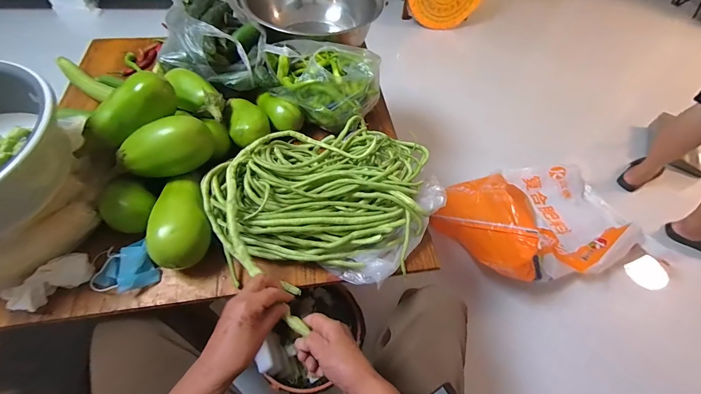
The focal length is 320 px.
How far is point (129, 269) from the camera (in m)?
0.48
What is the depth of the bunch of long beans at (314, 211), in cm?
57.0
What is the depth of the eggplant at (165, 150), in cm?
53.2
